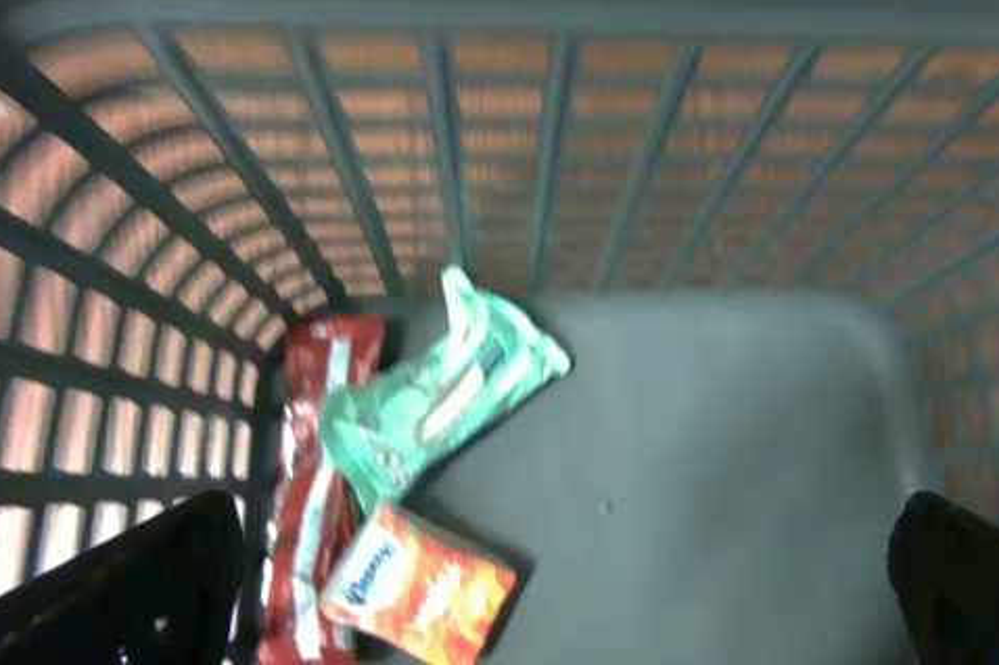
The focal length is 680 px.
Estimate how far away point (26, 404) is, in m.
0.202
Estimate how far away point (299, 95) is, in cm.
20.5
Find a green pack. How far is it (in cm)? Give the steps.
Position in the image: (400, 421)
Edge pixels: (326, 455), (519, 311)
Size in the image = √((519 − 326)² + (455 − 311)²) = 241 px
True size ≈ 11.5 cm
Depth = focal length × true size ÷ size in the image = 680 × 11.5 ÷ 241 = 32.4 cm
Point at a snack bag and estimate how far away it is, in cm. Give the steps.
Position in the image: (419, 590)
Edge pixels: (347, 554), (489, 625)
Size in the image = √((489 − 347)² + (625 − 554)²) = 159 px
True size ≈ 7.3 cm
Depth = focal length × true size ÷ size in the image = 680 × 7.3 ÷ 159 = 31.2 cm
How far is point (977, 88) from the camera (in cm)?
21.9
